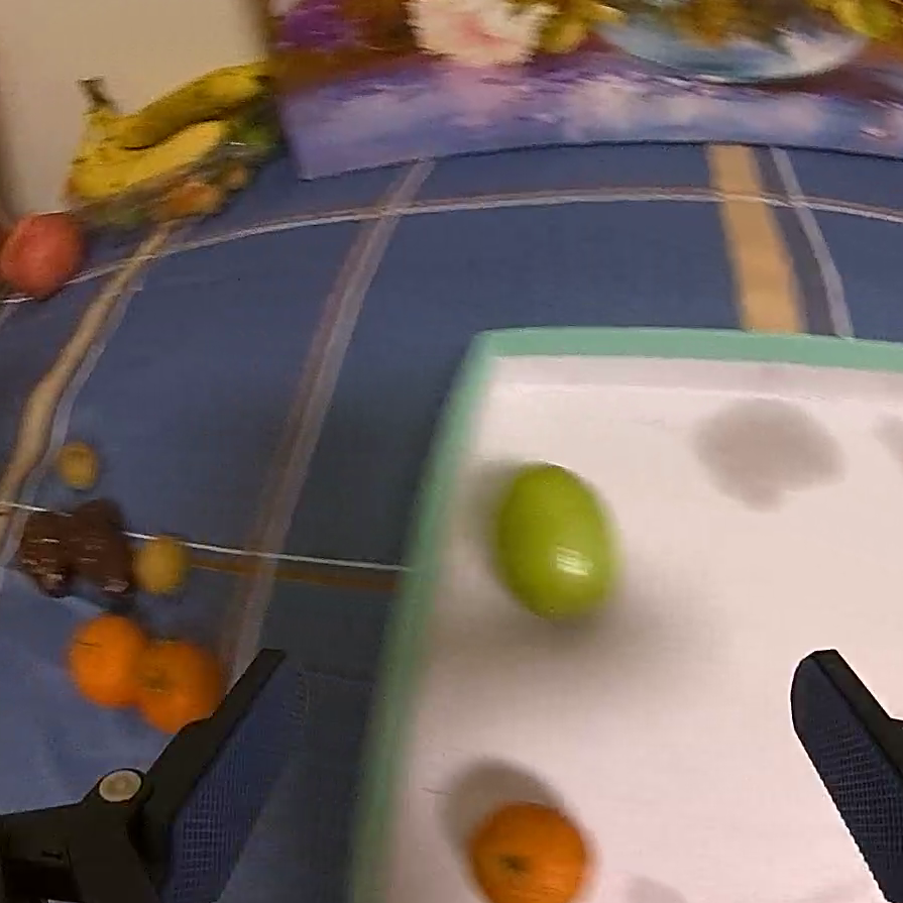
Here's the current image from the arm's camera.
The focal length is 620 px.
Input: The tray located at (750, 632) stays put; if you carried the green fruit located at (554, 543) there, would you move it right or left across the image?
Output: Right
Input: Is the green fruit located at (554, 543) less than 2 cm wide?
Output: No
